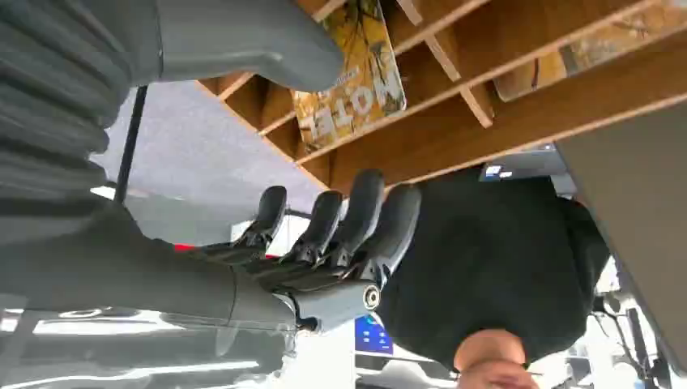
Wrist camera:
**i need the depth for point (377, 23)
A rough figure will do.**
12 cm.

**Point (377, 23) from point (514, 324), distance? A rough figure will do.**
64 cm.

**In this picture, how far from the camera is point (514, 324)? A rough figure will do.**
62 cm.

